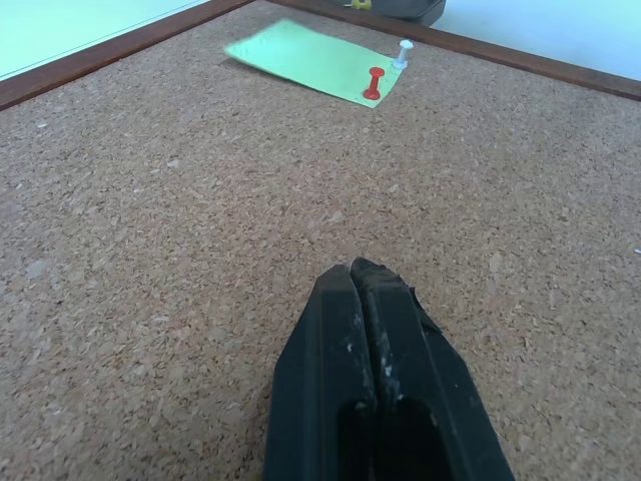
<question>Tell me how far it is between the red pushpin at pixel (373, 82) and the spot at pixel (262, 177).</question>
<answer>approx. 0.08m</answer>
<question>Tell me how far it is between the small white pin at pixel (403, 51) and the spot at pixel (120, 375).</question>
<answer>approx. 0.19m</answer>
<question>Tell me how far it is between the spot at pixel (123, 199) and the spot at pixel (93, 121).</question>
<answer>approx. 0.05m</answer>
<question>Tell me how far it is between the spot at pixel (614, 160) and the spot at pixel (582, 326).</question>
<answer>approx. 0.09m</answer>
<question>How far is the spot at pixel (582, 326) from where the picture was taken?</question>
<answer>approx. 0.10m</answer>
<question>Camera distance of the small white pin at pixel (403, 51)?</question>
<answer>approx. 0.20m</answer>
